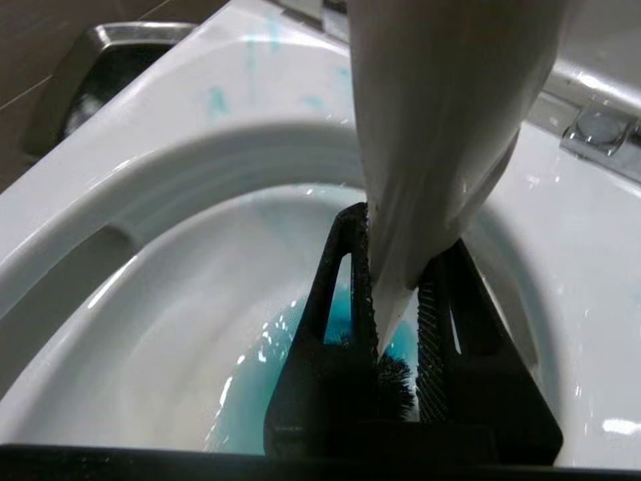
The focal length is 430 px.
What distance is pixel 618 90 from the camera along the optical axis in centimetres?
19.6

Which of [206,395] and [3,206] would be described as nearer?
[3,206]

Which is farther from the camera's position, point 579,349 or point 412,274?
point 579,349

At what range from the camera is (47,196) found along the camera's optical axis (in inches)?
10.18

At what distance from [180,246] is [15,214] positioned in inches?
3.95

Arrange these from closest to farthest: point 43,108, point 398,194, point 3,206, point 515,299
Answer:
point 398,194 → point 515,299 → point 3,206 → point 43,108

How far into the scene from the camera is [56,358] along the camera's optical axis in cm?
28.6

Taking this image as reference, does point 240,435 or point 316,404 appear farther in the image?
point 240,435

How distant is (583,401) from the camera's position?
6.84 inches

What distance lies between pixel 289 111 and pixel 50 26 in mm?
408

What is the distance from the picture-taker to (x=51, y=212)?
0.25m

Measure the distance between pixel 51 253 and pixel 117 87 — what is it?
35.4 centimetres

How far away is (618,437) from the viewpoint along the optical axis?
0.17 meters

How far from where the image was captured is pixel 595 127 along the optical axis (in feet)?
0.70

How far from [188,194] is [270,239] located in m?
0.07

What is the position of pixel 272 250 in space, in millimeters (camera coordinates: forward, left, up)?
(347, 38, -8)

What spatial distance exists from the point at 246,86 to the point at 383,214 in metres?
0.22

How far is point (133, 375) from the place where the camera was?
324mm

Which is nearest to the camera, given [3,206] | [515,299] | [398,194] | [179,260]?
[398,194]

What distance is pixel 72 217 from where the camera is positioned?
259 millimetres

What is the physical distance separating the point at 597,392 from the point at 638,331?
0.04 metres

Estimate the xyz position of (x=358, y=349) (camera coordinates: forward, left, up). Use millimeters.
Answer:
(80, -7, -20)

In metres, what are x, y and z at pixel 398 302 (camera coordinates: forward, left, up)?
(0.118, -0.022, -0.017)
